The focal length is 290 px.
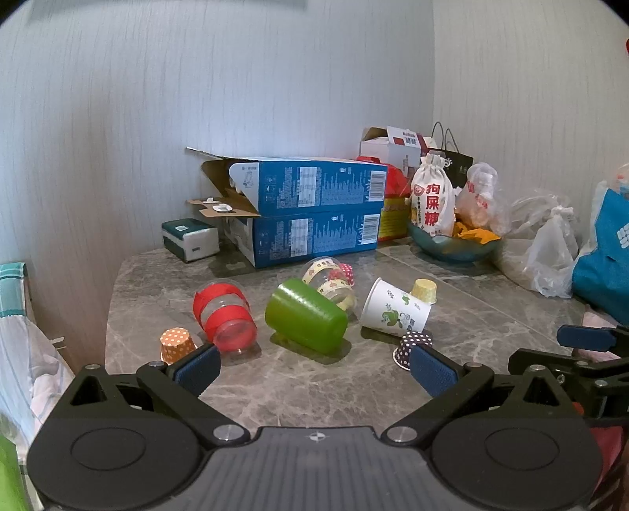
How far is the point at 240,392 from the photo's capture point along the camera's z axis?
27.9 centimetres

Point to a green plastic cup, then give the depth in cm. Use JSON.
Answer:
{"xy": [306, 315], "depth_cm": 32.4}

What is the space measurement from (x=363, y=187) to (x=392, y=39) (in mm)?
684

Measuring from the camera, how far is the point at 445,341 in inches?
14.41

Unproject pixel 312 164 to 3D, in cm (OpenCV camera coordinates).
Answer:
(-0.5, -21.3, 51.5)

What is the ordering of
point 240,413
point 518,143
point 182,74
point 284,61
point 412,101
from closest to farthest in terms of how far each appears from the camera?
point 240,413 → point 182,74 → point 284,61 → point 518,143 → point 412,101

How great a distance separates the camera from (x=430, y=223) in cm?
58.8

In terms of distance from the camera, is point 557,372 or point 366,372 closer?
point 557,372

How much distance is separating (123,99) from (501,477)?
77.1cm

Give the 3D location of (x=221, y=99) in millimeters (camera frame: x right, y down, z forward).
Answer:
(-227, -439, 592)

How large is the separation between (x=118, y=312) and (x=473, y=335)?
542 millimetres

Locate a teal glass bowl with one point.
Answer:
(452,246)

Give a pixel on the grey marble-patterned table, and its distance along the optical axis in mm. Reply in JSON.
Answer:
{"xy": [315, 377], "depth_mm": 306}

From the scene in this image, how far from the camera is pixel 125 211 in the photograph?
22.61 inches

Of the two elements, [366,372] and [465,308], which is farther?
[465,308]

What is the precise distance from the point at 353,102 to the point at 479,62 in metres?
0.55

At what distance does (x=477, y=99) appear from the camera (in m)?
0.80

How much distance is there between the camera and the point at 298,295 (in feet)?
1.11

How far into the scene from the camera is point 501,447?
0.05 meters

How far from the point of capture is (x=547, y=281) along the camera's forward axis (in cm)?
47.2
